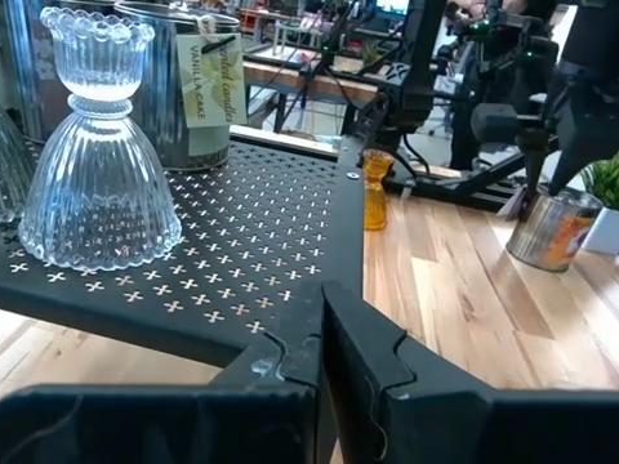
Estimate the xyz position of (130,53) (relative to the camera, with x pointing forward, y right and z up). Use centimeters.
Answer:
(15.1, -6.6, 6.6)

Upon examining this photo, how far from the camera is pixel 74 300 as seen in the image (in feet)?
0.475

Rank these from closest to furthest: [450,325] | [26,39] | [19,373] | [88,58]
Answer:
1. [88,58]
2. [26,39]
3. [19,373]
4. [450,325]

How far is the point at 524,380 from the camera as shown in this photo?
0.353m

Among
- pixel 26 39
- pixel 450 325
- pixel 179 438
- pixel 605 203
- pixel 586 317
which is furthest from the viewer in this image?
pixel 605 203

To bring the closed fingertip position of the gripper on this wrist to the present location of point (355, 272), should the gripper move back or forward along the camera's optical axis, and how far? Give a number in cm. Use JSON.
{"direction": "forward", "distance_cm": 8.7}

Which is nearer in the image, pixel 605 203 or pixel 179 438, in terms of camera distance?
pixel 179 438

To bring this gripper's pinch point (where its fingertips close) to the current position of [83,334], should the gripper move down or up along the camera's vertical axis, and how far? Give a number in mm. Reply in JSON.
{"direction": "down", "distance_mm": 57}

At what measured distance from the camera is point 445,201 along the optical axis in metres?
0.674

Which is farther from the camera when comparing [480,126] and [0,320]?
[480,126]

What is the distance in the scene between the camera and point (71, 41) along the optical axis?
0.466 ft

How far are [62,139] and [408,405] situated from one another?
0.164 metres

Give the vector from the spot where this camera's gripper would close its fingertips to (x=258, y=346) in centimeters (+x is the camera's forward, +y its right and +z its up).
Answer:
(-3.9, -1.2, 0.1)

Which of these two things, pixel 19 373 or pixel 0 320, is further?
pixel 0 320

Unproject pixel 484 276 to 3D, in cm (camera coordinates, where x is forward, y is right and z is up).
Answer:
(49.1, 20.0, -5.1)

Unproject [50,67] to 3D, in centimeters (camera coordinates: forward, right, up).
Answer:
(24.5, -15.8, 10.1)

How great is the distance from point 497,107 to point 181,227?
1.366ft

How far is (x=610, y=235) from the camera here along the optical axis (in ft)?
1.945

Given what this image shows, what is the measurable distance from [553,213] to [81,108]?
1.693 ft

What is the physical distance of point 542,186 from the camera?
1.718ft

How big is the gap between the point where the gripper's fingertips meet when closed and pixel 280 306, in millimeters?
57

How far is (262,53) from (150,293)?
1810 millimetres

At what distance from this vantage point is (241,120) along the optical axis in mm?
250

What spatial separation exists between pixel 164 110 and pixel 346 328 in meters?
0.204

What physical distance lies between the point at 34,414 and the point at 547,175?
589mm

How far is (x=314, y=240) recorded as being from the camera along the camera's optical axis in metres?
0.214

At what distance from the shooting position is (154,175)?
0.584 ft
